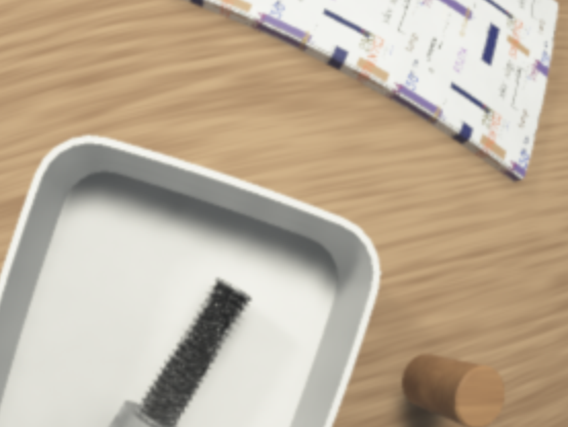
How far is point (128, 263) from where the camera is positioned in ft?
0.729

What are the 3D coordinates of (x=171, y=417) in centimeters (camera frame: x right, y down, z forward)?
(-4.6, 8.5, 19.4)

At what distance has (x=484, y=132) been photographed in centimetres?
27.0

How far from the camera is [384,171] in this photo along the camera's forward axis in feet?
0.858

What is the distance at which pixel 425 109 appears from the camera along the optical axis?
26.4 cm

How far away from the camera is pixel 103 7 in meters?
0.246

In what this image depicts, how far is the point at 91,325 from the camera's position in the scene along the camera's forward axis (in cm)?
21.3

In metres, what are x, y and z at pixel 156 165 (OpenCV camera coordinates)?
(-0.050, -0.020, 0.196)

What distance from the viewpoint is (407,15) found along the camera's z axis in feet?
0.894

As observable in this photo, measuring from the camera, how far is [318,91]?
262 mm

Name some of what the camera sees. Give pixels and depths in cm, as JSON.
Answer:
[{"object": "book", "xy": [382, 1], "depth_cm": 27.1}, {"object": "bolt", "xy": [177, 382], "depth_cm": 19.7}, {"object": "cylinder", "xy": [454, 389], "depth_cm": 19.6}, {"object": "tray", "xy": [117, 321], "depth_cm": 21.6}]
